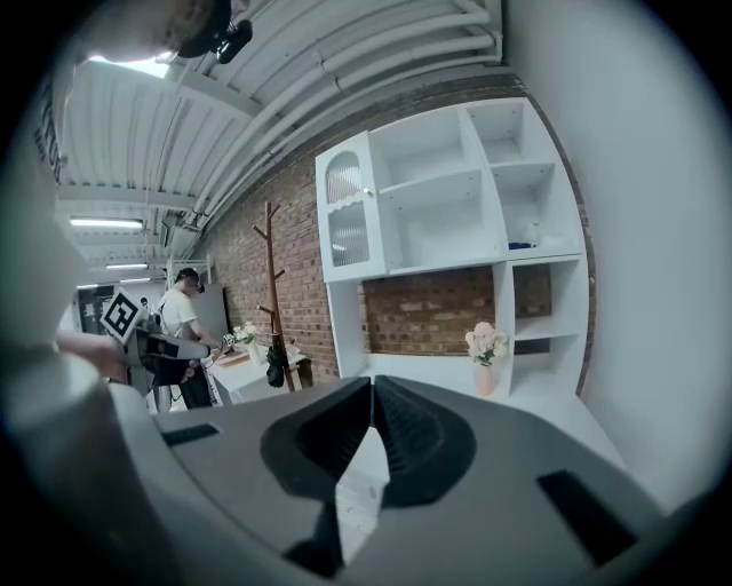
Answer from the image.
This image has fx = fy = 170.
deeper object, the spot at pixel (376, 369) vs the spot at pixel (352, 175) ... spot at pixel (376, 369)
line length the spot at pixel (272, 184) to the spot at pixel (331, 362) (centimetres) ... 169.8
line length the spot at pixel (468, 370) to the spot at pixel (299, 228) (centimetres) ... 143.4
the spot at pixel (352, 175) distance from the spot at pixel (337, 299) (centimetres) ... 55.9
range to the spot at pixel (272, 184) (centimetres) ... 137.3
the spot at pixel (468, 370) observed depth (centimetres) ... 70.0
